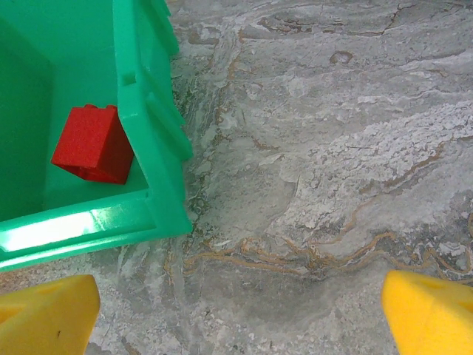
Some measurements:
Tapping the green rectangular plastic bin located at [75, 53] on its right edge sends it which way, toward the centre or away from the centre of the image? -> away from the centre
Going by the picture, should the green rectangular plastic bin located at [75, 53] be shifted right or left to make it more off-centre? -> left
